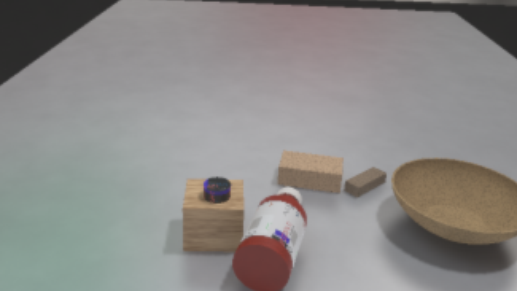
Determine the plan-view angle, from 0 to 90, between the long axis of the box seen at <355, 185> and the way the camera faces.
46°
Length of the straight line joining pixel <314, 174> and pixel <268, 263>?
20.5cm
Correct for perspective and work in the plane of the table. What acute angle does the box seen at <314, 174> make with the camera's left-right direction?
10°
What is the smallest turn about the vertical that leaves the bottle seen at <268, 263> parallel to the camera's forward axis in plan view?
14°
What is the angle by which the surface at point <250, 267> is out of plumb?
0°
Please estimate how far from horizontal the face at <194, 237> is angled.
90°
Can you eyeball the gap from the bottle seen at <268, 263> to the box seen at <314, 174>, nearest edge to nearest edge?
7.0cm
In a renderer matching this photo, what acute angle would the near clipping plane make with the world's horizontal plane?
62°
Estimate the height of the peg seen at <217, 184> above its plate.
1.5cm
